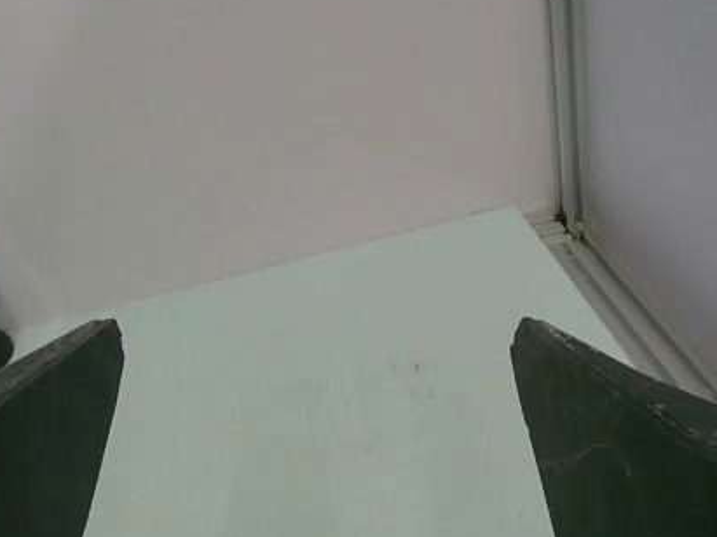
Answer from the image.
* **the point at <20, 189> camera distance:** 728 millimeters
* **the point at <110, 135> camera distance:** 711 millimeters
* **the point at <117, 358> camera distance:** 147 millimeters
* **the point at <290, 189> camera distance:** 773 millimeters
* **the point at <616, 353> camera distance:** 588 millimeters
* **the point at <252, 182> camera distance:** 761 millimeters
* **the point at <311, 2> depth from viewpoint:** 672 millimeters
